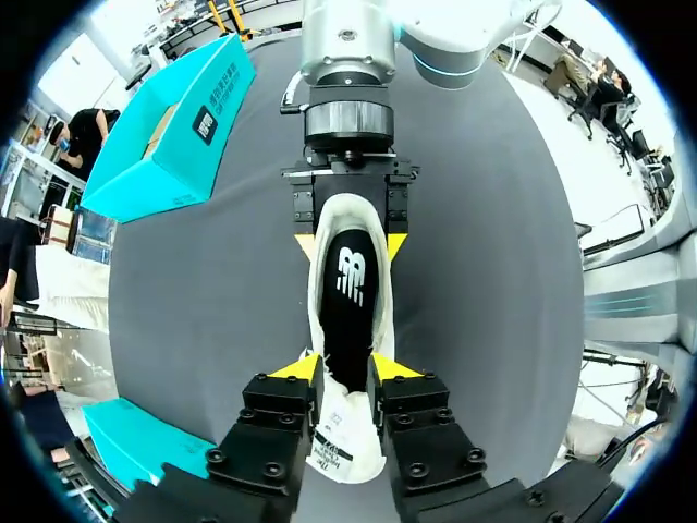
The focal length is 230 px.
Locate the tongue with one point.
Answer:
(349,441)

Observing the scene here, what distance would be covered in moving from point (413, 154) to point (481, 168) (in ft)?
0.38

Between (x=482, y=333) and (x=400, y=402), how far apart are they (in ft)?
0.81

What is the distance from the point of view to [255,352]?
27.1cm

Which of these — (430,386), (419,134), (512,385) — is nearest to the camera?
(430,386)

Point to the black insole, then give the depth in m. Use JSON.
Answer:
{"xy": [349, 295], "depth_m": 0.239}

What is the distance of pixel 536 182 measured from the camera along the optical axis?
28.7 cm

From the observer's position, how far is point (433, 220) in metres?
0.29

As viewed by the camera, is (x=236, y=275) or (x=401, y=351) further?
(x=236, y=275)

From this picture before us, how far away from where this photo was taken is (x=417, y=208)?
290mm

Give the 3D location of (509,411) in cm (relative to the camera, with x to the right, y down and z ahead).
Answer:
(24.6, 21.8, 23.1)

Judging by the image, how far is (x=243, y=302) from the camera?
0.928ft

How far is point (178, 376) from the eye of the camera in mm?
269

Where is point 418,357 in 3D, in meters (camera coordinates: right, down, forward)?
(0.089, 0.111, 0.258)

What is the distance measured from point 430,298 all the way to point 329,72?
10.45 inches

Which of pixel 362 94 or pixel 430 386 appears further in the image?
pixel 362 94

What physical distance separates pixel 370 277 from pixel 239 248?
18.7 cm

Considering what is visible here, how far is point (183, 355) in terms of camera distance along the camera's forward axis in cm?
27.5

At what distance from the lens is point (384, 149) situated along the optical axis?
0.571 ft
